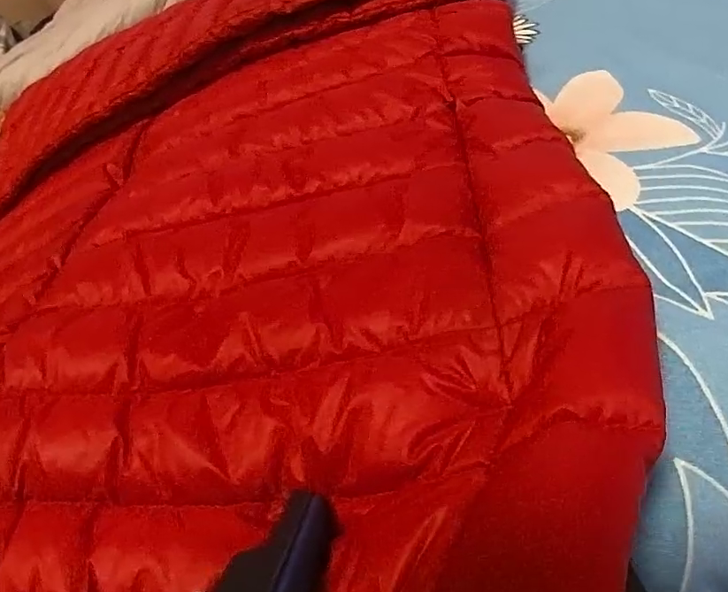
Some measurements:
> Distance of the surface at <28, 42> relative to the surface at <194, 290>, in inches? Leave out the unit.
48.1
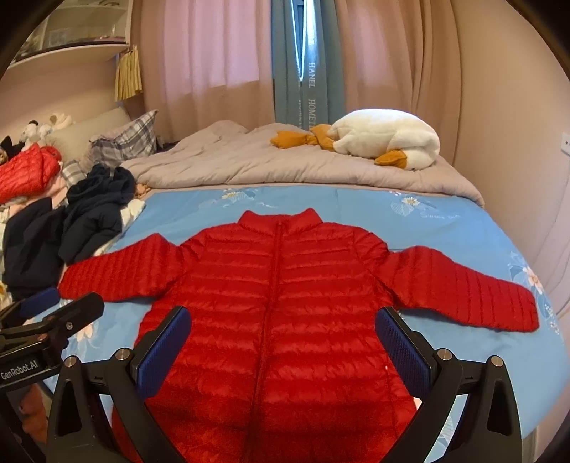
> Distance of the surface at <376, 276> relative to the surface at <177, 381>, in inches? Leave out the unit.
13.5
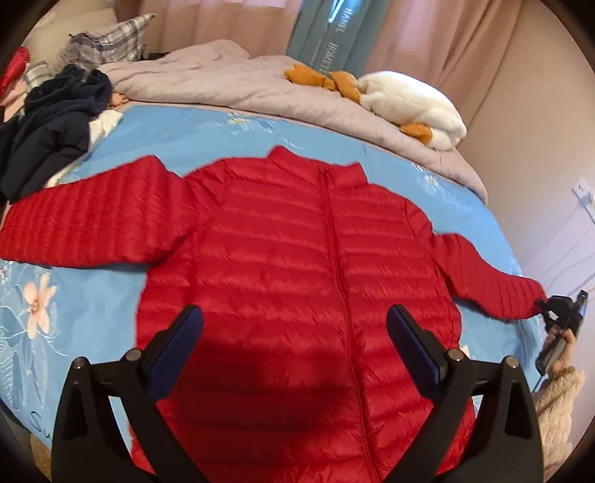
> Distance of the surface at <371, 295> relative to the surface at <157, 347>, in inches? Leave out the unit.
9.2
